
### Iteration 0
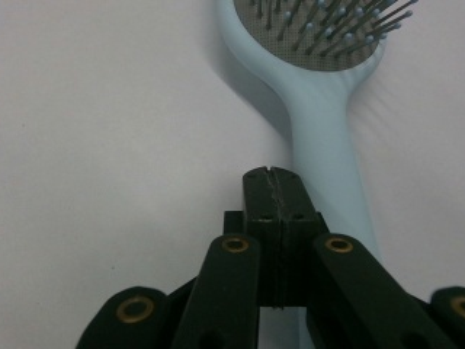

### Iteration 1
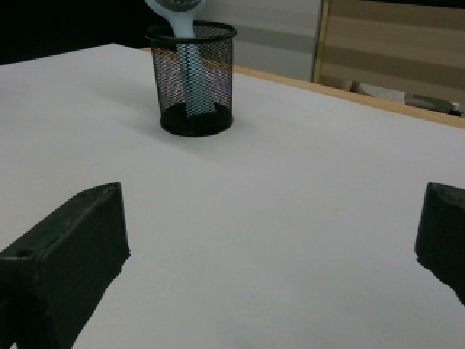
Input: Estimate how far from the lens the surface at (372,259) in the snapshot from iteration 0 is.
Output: About 0.065 m.
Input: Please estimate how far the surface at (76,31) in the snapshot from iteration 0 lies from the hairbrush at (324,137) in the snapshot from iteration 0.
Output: About 0.112 m.
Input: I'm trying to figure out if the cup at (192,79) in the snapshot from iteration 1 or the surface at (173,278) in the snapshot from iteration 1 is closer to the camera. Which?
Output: The surface at (173,278) in the snapshot from iteration 1.
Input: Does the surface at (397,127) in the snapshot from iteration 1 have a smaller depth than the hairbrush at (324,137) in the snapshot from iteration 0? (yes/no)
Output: No.
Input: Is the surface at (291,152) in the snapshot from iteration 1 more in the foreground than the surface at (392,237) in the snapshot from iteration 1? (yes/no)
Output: No.
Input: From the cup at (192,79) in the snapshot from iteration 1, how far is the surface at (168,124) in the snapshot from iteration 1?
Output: About 0.061 m.
